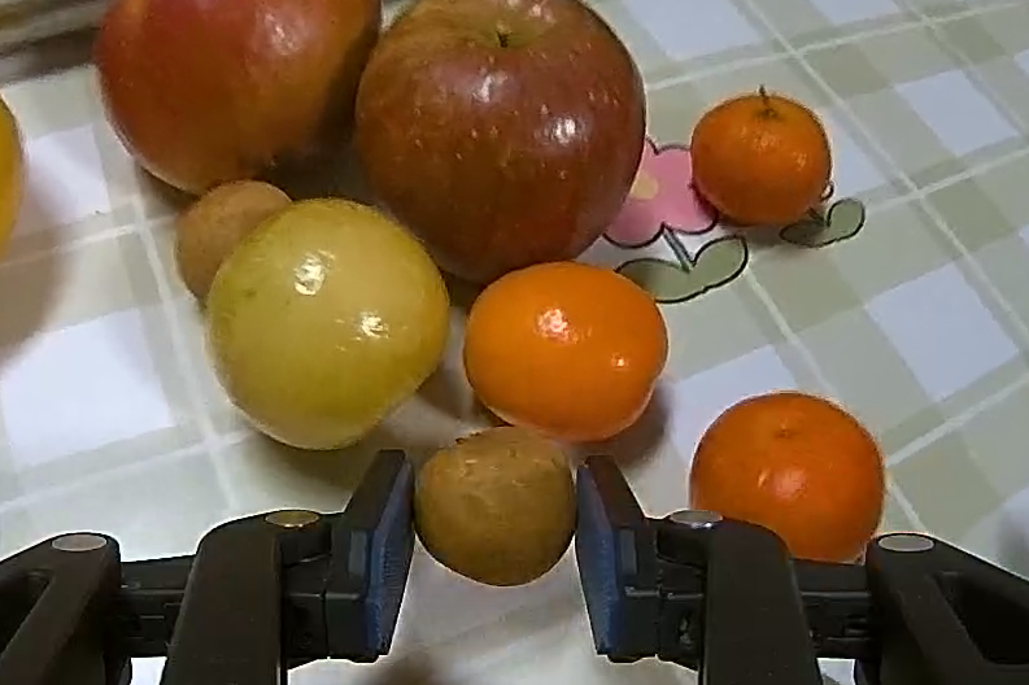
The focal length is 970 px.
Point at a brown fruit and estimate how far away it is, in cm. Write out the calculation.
Position in the image: (496, 501)
Edge pixels: (495, 428), (495, 585)
Size in pixels = 585 − 428 = 157 px
Physical size ≈ 2.4 cm
Distance from the camera = focal length × physical size / size in pixels = 970 × 2.4 / 157 = 14.8 cm
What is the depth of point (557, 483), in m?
0.144
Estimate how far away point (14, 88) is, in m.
0.245
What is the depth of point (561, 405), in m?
0.177
